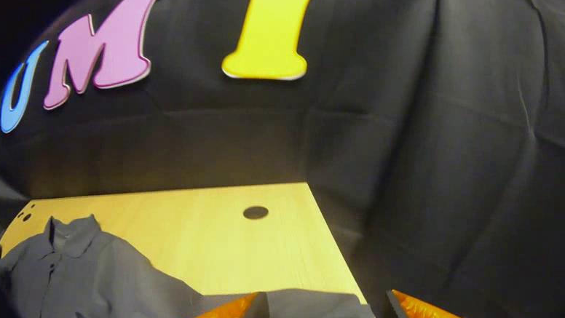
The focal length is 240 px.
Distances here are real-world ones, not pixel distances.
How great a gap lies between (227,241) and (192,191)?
0.805 feet

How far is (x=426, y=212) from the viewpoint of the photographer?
1.308 ft

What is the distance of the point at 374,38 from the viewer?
0.423m

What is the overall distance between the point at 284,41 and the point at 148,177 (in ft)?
1.563

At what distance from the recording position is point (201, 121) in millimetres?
484

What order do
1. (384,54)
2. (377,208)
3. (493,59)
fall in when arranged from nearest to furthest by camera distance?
(493,59) → (384,54) → (377,208)

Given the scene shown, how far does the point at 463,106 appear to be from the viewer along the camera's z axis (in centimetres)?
33.8

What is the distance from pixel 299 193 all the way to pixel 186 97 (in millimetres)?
361

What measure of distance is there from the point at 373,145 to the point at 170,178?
0.511m

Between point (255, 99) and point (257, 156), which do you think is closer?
point (255, 99)

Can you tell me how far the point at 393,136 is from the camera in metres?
0.503

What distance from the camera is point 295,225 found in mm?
418

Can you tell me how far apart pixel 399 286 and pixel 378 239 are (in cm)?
14.5

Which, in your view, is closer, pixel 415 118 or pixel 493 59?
pixel 493 59

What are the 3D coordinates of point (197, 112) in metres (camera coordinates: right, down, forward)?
(-0.183, -0.117, 0.471)

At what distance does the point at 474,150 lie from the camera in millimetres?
325

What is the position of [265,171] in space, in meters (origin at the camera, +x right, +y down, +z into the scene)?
(-0.043, 0.034, 0.577)

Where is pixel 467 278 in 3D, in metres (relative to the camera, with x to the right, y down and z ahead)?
(0.358, 0.255, 0.292)

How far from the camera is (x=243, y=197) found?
53.2cm

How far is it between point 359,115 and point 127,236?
58.7 cm

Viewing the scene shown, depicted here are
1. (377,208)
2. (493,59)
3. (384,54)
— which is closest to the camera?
(493,59)

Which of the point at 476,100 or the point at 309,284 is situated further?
the point at 476,100

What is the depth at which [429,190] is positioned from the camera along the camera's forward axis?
0.400m
